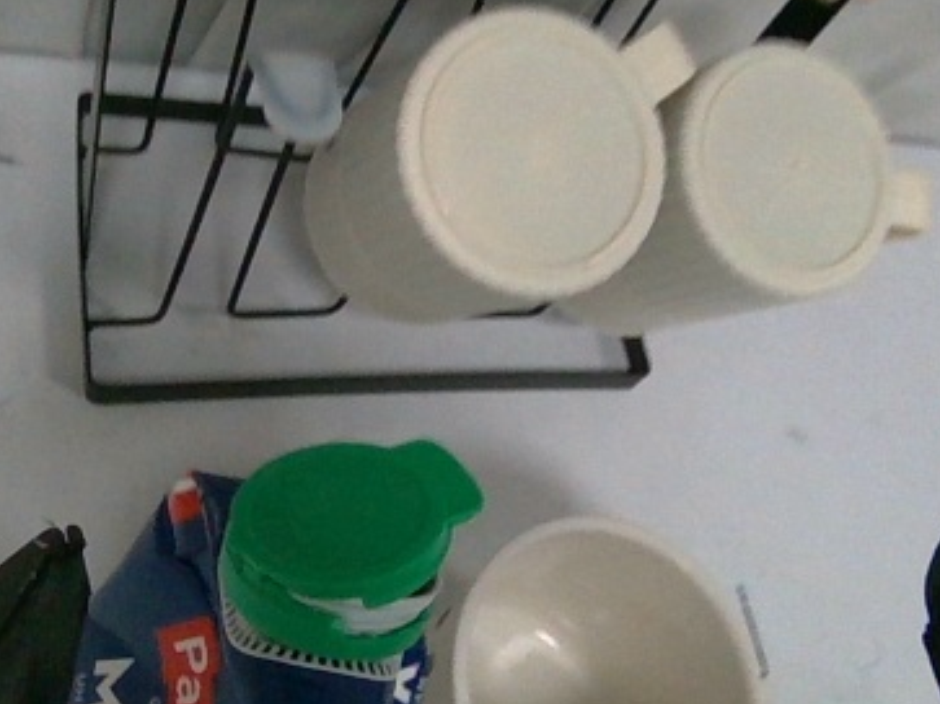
Prompt: When passing the green cap at (337,537) over to the small white mug at (783,203), does the object travel leftward in the photo?
Response: No.

Prompt: Would the green cap at (337,537) need a longer hook than the small white mug at (783,203) to pull it in to the camera?
Response: No.

Prompt: If the small white mug at (783,203) were mistakenly moved to exactly where the green cap at (337,537) is, would it shift to the right or left?
Response: Left.

